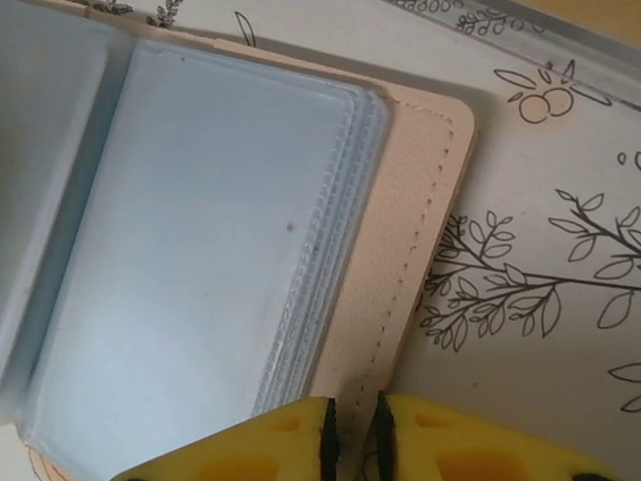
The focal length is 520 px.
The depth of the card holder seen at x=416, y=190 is 3.5 in.
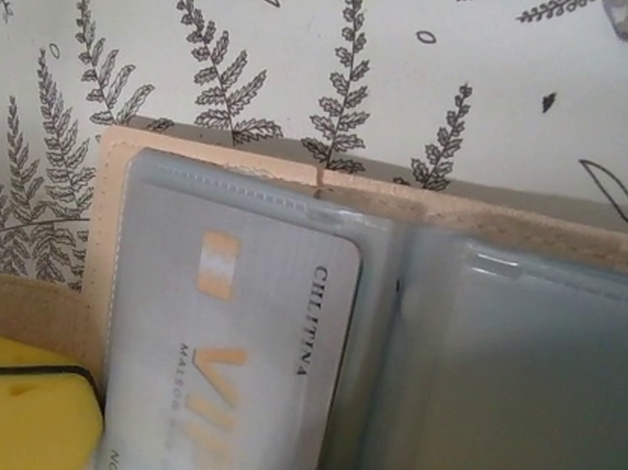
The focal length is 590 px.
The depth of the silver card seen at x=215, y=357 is 4.0 in.
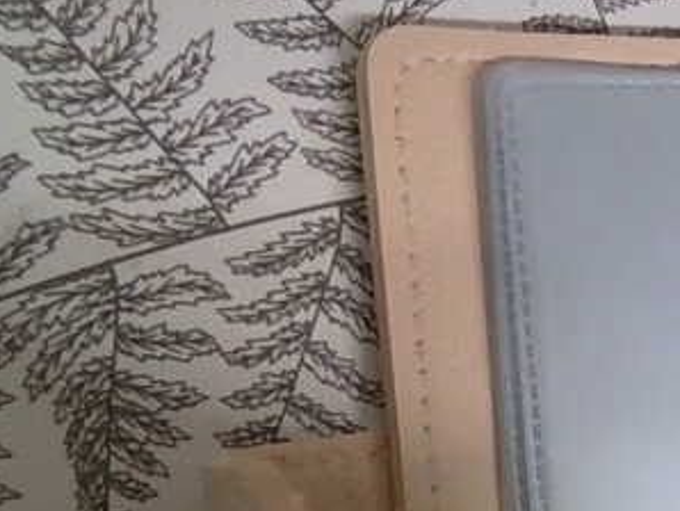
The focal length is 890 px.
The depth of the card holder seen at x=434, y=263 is 3.6 in.
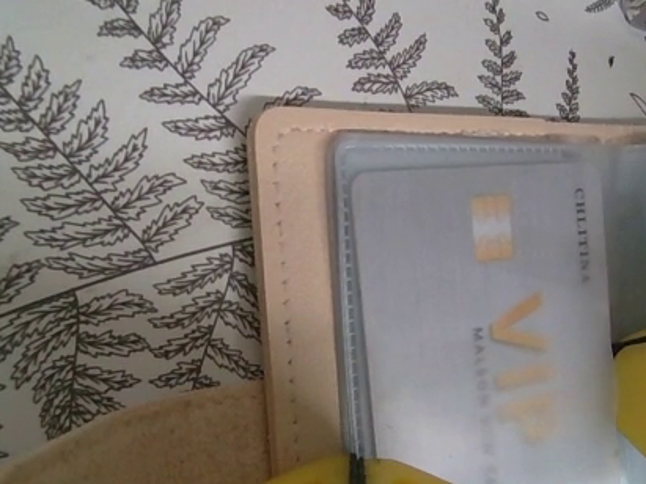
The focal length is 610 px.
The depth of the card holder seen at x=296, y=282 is 3.6 in.
